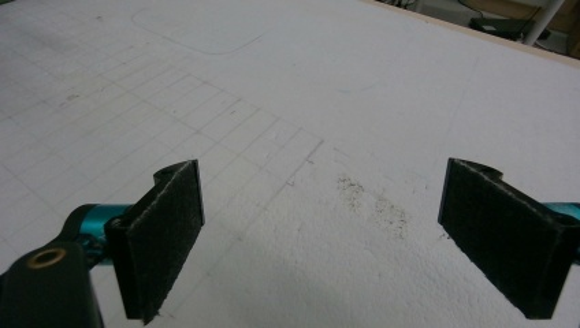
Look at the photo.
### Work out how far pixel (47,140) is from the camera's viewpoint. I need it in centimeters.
roughly 20.2 cm

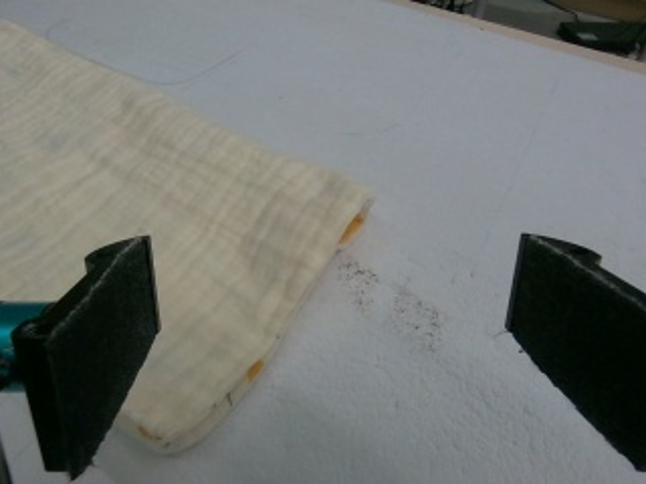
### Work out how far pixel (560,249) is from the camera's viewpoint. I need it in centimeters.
roughly 8.8 cm

